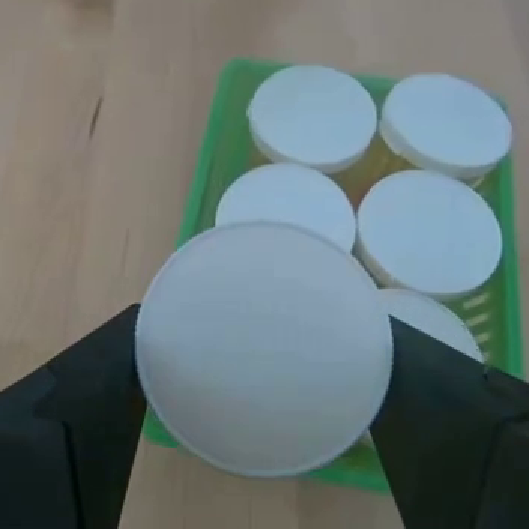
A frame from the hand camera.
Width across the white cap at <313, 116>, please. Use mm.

45 millimetres

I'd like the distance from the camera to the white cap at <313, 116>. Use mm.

175 millimetres

